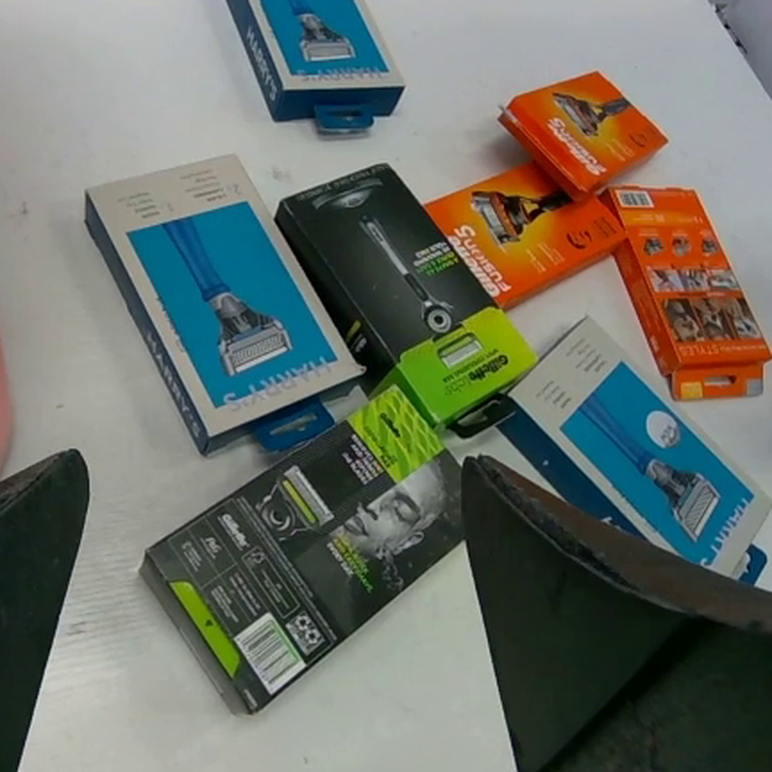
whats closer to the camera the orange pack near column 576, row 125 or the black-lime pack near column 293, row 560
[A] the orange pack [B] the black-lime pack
B
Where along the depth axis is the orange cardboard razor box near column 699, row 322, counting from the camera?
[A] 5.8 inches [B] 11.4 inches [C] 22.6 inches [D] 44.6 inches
C
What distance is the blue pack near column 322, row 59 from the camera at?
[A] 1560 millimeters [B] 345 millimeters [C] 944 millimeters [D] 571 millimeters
D
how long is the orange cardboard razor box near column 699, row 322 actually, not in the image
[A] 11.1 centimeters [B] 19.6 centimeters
B
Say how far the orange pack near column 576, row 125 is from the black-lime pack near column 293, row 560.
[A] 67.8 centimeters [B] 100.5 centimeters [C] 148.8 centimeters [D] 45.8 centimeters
D
